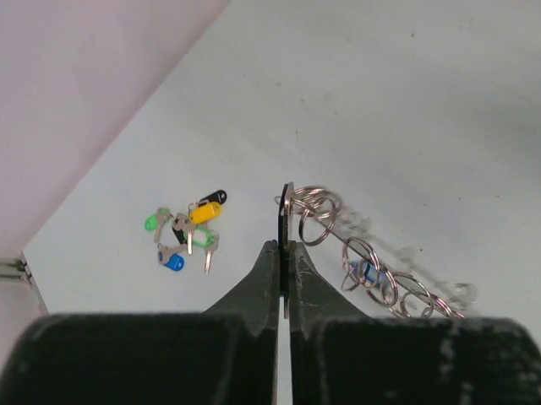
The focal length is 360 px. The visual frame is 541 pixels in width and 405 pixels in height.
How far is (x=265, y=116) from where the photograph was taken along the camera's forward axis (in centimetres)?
52.1

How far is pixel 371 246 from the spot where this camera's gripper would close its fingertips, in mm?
283

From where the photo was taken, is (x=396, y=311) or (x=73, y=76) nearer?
(x=396, y=311)

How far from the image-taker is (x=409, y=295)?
1.245 feet

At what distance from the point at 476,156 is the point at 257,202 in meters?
0.270

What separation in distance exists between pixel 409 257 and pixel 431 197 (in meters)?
0.072

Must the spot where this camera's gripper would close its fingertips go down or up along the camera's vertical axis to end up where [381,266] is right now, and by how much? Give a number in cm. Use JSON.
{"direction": "down", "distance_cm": 5.0}

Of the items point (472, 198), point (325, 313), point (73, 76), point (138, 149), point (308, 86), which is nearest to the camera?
point (325, 313)

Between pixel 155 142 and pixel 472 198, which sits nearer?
pixel 472 198

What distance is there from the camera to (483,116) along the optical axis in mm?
390

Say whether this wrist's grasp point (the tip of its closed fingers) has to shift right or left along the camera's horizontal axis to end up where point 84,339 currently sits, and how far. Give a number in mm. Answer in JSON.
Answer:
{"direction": "left", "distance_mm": 24}

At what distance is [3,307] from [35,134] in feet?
1.016

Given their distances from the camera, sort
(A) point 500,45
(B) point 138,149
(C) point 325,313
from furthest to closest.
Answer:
(B) point 138,149 > (A) point 500,45 > (C) point 325,313

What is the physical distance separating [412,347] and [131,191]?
2.026ft

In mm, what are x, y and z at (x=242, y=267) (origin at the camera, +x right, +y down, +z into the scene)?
(-36, 85, 477)

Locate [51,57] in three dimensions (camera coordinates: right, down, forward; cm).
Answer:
(-30.1, -20.0, 51.4)

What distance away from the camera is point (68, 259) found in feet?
2.050

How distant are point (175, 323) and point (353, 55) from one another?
51.0cm

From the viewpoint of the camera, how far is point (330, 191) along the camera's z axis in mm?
444

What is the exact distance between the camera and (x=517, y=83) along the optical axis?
382mm

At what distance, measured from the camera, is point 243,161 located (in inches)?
20.41

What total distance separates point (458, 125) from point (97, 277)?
1.833 feet

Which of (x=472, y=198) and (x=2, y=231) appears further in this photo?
(x=2, y=231)

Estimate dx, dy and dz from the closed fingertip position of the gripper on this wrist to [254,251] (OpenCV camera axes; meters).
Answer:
(-0.028, 0.045, 0.327)

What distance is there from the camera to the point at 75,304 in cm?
59.1

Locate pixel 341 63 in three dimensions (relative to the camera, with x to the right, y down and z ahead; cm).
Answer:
(9.7, -18.9, 48.8)

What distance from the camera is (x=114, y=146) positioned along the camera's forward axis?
645 millimetres
